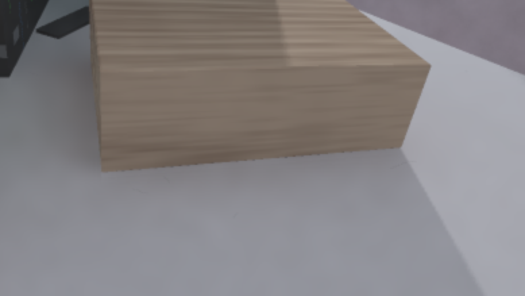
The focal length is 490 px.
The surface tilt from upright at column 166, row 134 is 0°.
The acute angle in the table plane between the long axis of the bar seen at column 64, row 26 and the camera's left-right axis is 72°.
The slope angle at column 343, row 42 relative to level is 0°.
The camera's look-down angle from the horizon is 35°.
